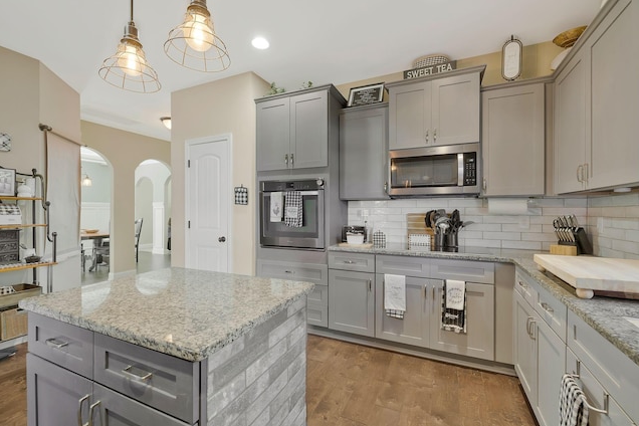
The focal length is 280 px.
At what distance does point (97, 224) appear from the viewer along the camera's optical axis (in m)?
7.86

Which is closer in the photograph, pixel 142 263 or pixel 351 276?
pixel 351 276

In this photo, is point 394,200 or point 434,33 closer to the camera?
point 434,33

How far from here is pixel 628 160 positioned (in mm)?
1364

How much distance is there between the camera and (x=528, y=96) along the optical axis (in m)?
2.38

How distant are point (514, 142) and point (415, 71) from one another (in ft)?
3.66

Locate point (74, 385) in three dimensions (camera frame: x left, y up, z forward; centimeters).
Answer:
(86, -61, 100)

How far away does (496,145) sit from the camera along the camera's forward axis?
97.3 inches

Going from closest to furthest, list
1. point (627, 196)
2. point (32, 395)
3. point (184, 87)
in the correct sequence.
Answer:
point (32, 395) < point (627, 196) < point (184, 87)

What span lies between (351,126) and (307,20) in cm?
104

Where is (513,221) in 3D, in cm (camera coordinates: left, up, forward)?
(-183, -8, 267)

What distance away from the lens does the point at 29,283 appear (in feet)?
9.60

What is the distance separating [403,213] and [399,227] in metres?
0.16

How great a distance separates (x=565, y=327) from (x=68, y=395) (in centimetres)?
202

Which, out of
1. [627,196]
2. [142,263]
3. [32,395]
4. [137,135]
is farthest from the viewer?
[142,263]

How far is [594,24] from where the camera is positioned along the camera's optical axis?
1.65 metres

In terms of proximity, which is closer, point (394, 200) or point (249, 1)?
point (249, 1)

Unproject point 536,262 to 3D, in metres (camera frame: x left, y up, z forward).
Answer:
(-1.41, -0.32, 1.86)

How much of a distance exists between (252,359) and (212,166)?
9.51 ft

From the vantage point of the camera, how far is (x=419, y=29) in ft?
8.13

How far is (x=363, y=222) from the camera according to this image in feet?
10.6

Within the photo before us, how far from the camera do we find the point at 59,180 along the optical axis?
3.29 metres

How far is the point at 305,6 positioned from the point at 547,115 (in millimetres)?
2125
